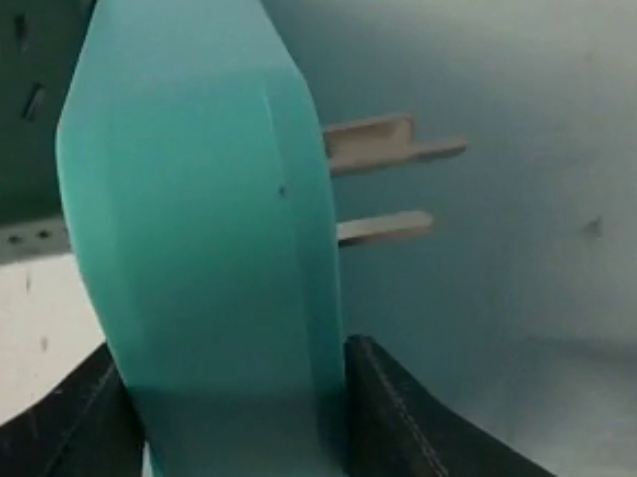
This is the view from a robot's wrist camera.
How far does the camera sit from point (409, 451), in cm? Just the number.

9.9

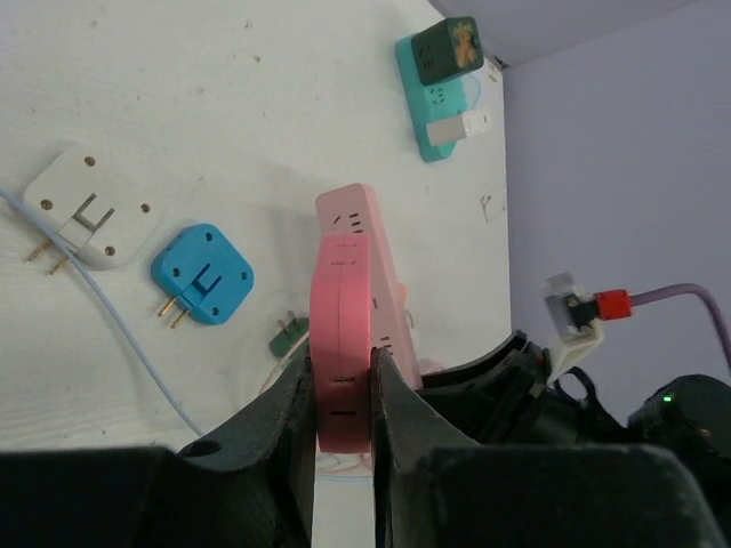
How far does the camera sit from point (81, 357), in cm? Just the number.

26.4

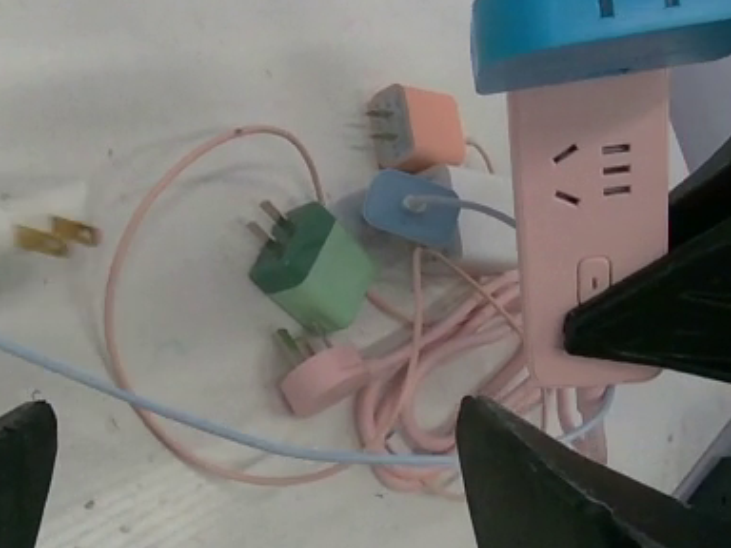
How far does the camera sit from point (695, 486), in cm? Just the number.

55.8

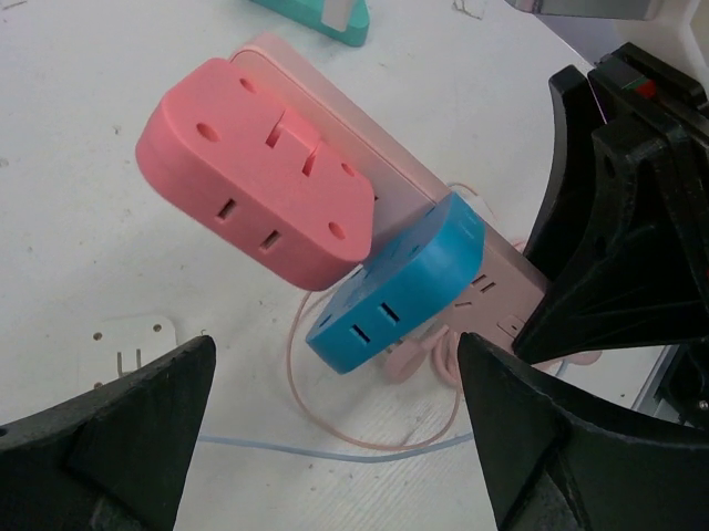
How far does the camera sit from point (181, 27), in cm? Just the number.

44.4

